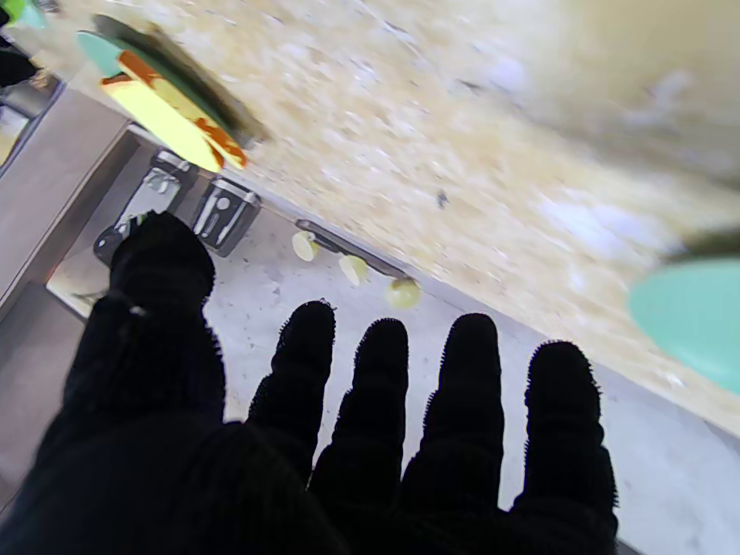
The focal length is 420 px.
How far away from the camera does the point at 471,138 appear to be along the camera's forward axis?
0.215m

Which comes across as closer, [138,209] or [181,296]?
[181,296]

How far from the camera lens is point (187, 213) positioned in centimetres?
67.2

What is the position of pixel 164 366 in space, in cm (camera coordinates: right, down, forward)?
(-3.3, 1.4, 6.4)

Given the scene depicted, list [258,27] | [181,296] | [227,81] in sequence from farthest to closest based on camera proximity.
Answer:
[227,81]
[258,27]
[181,296]

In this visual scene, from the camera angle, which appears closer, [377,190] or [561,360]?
[561,360]

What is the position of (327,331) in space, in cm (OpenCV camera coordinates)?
(-1.4, 1.8, 13.9)

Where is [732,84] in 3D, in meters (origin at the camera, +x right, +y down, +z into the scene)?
(0.099, -0.053, 0.124)

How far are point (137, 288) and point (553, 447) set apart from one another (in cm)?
10.5

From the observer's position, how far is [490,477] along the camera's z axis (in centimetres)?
10.6

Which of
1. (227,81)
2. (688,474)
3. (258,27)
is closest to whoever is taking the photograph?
(258,27)

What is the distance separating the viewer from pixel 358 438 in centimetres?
11.7

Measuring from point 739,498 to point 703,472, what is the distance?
0.110 ft

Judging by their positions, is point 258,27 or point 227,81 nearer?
point 258,27

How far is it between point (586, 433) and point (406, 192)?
0.235 metres

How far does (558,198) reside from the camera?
0.223m

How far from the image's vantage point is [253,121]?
36.8 centimetres

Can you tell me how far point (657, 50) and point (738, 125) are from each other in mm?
35

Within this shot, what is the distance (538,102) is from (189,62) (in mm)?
278

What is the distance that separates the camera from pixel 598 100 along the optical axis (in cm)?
15.3

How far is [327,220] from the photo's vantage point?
55.9cm

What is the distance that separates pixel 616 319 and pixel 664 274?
121 millimetres

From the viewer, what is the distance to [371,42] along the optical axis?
0.188 metres
